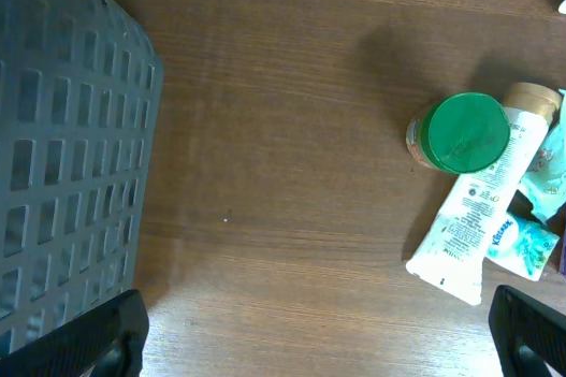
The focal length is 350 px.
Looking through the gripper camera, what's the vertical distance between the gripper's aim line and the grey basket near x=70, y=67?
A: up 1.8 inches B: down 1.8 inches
A

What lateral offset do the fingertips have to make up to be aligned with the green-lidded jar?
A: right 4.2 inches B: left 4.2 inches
A

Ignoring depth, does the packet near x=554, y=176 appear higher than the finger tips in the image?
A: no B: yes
B

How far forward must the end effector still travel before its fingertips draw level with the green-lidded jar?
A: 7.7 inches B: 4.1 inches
A

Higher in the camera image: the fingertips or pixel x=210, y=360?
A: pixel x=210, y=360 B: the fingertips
B

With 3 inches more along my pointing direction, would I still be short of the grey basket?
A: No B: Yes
B

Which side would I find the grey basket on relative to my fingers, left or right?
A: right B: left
B

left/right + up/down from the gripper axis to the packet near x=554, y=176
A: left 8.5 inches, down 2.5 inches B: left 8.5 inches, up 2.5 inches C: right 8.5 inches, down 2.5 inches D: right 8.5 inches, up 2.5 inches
C

